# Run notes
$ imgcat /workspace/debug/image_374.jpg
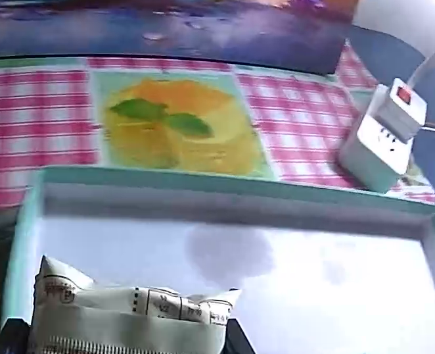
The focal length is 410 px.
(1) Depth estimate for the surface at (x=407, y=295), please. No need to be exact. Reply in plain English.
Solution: The camera is 262mm from the surface at (x=407, y=295).
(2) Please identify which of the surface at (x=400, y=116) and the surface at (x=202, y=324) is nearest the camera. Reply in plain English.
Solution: The surface at (x=202, y=324), it seems.
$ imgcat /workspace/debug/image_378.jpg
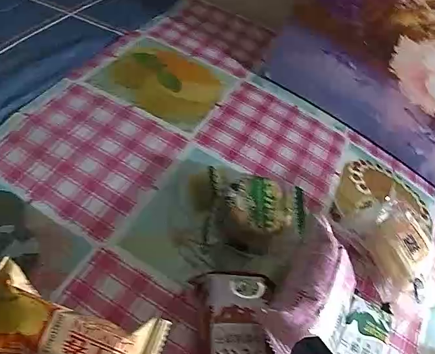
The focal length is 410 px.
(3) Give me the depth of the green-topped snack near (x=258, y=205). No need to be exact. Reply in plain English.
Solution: I'd say 288mm.
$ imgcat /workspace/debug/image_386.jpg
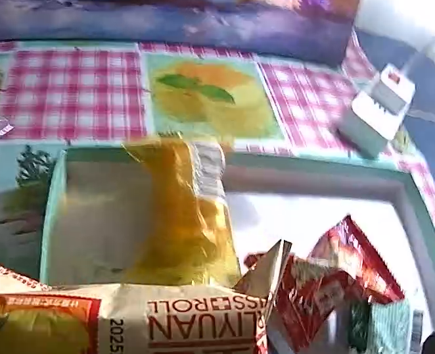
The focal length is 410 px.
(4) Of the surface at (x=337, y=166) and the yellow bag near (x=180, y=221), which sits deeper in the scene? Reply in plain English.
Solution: the surface at (x=337, y=166)
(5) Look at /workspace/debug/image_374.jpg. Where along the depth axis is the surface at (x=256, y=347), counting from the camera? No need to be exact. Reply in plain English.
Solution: Its depth is about 205mm.
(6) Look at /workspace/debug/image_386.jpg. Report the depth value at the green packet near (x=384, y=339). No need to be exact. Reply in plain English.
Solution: Around 231mm.
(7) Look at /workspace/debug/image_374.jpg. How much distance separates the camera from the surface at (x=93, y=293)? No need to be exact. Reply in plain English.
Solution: Approximately 98mm.
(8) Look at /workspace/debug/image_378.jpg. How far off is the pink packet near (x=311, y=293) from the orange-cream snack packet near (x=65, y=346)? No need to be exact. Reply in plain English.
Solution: Estimated: 134mm.
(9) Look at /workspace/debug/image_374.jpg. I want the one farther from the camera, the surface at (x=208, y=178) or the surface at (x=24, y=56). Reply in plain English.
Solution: The surface at (x=24, y=56) is more distant.
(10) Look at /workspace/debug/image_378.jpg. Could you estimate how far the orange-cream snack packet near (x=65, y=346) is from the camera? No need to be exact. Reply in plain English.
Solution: About 170mm from the camera.
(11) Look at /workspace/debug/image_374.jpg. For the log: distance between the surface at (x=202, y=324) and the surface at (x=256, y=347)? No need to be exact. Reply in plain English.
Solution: I get 118mm.
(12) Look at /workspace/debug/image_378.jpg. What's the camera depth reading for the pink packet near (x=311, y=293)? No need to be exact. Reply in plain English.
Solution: The pink packet near (x=311, y=293) sits about 215mm away.
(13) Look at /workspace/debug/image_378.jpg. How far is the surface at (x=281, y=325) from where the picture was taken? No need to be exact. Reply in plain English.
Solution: I'd say 202mm.
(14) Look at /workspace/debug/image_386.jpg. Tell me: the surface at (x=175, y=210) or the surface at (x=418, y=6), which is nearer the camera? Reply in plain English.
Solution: The surface at (x=175, y=210) is nearer the lens.
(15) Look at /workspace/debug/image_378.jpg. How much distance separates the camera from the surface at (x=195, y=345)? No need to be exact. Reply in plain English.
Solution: Looks like 229mm.
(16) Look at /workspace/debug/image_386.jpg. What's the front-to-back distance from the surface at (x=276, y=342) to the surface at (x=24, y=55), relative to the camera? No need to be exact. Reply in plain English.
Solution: It's 252mm farther away.
